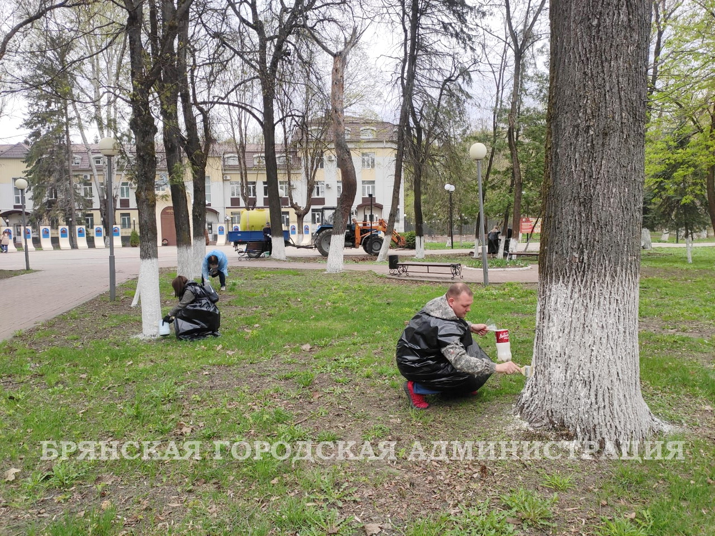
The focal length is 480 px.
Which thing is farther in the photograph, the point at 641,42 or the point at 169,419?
the point at 169,419

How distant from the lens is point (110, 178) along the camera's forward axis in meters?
9.16

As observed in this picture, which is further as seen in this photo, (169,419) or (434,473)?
(169,419)

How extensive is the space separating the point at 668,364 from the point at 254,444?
4061 mm

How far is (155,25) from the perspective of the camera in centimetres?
849

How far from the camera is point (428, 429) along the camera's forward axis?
3551 millimetres

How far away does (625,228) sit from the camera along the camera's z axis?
315 cm

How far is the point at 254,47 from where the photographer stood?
1115cm

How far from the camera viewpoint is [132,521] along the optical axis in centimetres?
263

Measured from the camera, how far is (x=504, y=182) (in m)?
23.8

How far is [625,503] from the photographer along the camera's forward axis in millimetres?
2629

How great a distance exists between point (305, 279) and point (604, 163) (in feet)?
34.2

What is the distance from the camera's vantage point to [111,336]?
686 cm

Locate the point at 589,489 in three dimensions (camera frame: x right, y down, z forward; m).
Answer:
(1.33, 1.27, 2.74)

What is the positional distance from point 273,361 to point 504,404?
2708 mm

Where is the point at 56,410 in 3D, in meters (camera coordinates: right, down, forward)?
(-2.59, 1.22, 4.11)

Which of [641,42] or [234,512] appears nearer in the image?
[234,512]

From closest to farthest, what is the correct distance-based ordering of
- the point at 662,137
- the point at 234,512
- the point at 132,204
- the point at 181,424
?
the point at 234,512
the point at 181,424
the point at 662,137
the point at 132,204

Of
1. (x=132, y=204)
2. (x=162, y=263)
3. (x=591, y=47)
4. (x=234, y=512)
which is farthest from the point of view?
(x=132, y=204)

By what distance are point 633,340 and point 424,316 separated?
142 cm

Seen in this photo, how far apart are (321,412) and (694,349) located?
14.4 feet

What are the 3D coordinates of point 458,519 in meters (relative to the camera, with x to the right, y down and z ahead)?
(0.53, 1.33, 2.53)

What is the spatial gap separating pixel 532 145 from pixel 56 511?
72.8ft
